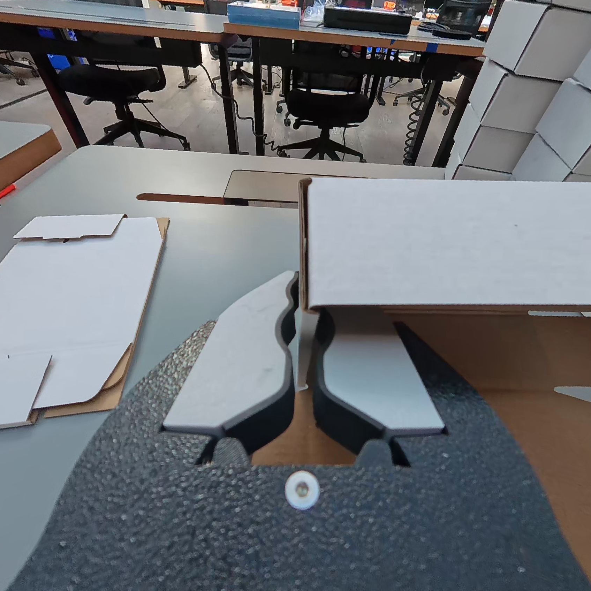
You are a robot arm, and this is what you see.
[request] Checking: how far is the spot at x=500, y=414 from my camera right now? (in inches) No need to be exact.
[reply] Roughly 6 inches.
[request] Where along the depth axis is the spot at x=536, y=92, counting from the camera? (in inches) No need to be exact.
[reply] Close to 13 inches.
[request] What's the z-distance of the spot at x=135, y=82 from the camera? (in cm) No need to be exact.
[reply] 179 centimetres.
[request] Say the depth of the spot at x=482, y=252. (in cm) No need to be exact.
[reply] About 8 centimetres.
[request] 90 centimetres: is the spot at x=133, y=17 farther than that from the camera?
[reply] yes
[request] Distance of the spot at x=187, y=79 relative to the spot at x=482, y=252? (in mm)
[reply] Roughly 4564 millimetres.
